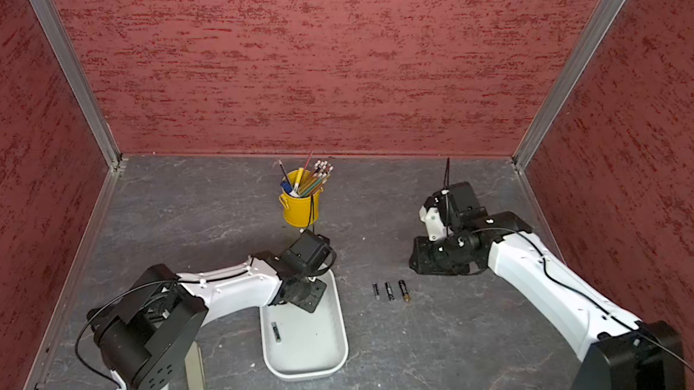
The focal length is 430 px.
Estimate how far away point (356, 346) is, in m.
0.889
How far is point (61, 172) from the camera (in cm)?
101.1
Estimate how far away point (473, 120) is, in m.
1.179
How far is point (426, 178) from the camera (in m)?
1.192
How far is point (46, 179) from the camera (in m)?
0.948
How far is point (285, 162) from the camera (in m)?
1.240
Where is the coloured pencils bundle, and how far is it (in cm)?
(307, 181), 100.6 cm
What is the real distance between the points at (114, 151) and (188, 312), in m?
0.898
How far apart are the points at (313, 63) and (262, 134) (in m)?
0.269
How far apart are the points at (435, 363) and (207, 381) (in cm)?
45.8
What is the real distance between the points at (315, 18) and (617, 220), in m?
0.779
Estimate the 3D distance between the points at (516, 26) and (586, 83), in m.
0.227
